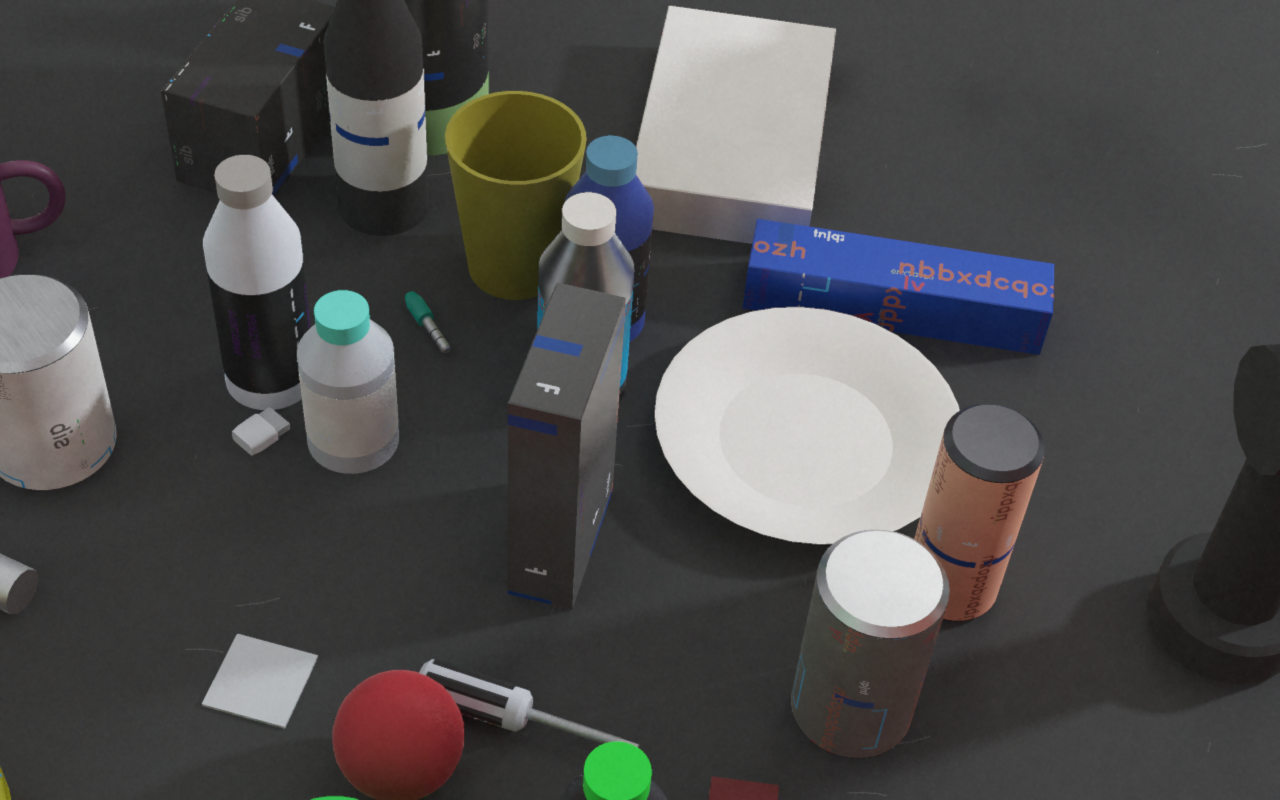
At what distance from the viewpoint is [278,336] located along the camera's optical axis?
1105mm

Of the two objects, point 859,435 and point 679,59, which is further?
point 679,59

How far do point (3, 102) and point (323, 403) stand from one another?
1.357 feet

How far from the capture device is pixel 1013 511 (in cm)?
99.9

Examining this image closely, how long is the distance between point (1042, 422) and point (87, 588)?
576mm

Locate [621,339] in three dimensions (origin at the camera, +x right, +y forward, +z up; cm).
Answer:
(-1.0, 101.7, 3.2)

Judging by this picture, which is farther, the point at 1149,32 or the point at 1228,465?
the point at 1149,32

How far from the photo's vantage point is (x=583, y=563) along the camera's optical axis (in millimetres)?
1068

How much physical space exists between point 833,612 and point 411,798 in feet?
0.76

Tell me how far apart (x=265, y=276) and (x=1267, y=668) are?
1.955ft

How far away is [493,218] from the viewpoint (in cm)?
115.7

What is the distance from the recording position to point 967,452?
981 mm

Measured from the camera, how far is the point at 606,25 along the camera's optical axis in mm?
1411

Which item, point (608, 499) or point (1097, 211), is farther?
point (1097, 211)

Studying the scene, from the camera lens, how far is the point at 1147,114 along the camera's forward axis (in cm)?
137.7

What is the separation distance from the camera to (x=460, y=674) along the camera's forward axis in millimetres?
1007

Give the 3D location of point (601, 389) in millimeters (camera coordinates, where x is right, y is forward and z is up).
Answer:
(-20, 985, 5)

